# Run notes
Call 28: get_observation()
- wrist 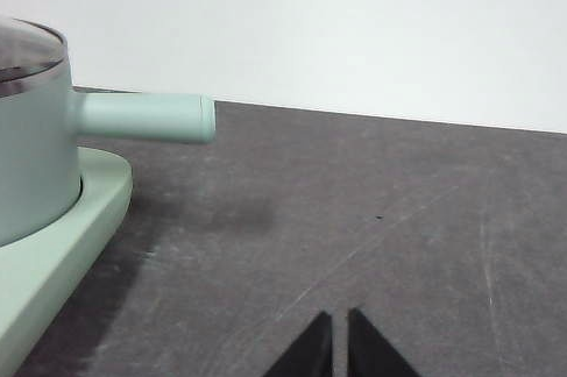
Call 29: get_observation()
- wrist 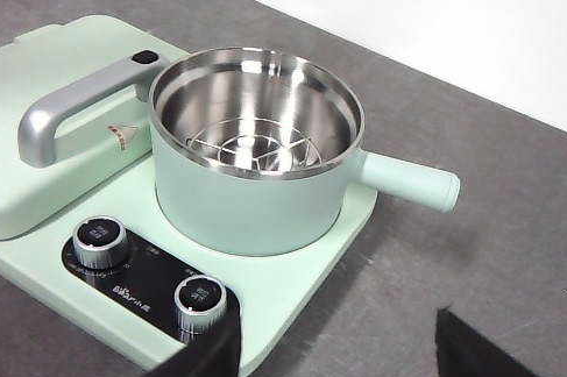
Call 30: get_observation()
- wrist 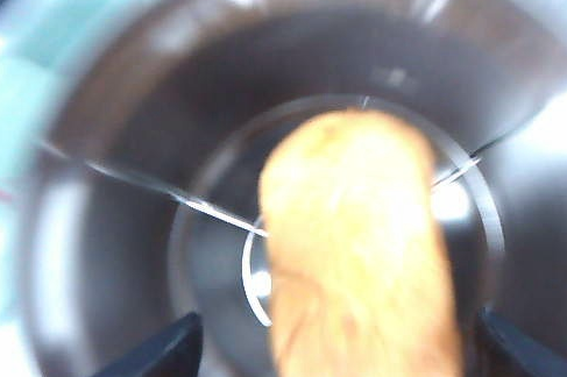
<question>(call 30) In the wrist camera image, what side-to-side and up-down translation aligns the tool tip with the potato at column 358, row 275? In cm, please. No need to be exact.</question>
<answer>0 cm to the right; 1 cm up.</answer>
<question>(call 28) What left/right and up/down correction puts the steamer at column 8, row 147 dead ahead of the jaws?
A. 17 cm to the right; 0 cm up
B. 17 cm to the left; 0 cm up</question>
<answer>B. 17 cm to the left; 0 cm up</answer>
